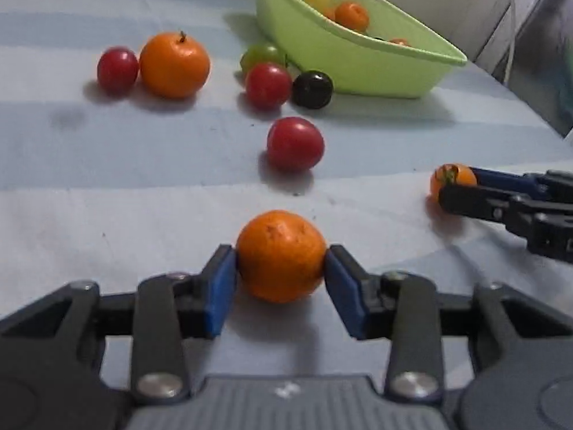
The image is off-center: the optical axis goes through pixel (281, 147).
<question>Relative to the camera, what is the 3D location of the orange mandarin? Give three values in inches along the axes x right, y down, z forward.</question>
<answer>(-0.1, 1.3, 5.5)</answer>
